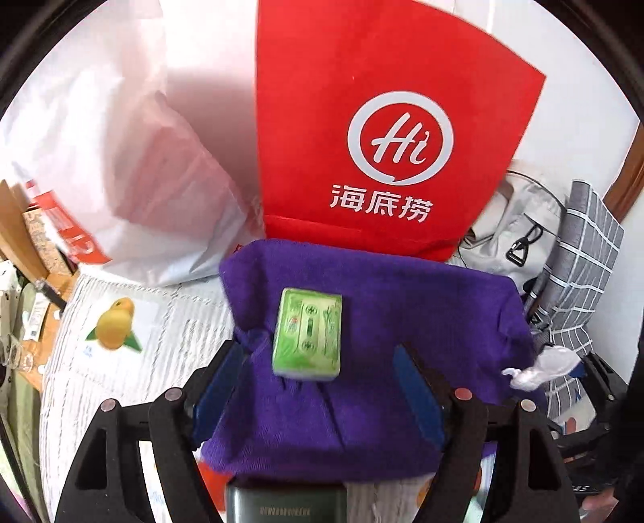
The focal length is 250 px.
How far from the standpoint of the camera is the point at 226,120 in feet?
0.782

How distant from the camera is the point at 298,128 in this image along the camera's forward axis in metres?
0.162

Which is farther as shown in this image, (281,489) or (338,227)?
(338,227)

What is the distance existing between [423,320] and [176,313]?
26.5 cm

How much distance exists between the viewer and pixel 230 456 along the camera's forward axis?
137 mm

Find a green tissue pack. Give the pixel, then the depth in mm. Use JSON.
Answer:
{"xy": [307, 334], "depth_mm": 198}

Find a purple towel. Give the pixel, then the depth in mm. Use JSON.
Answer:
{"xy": [423, 309], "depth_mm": 259}

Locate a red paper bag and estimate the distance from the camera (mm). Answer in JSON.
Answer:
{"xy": [382, 133], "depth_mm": 158}

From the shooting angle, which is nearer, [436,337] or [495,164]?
[495,164]

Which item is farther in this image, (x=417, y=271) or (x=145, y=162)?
(x=417, y=271)

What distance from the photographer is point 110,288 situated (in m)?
0.224

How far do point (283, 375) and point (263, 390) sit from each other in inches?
0.91

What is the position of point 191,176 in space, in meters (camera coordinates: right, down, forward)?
(-0.103, -0.084, 0.170)

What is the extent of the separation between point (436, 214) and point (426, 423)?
0.203 m

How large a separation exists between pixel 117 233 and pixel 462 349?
0.339m

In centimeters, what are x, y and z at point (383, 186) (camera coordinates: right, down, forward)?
(5.7, -8.1, 20.0)

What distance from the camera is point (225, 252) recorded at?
0.243 metres

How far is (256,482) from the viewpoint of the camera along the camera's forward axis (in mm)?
122

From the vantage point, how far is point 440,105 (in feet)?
0.427

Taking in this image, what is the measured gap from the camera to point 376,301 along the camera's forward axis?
259 mm

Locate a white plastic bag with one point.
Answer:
(100, 160)
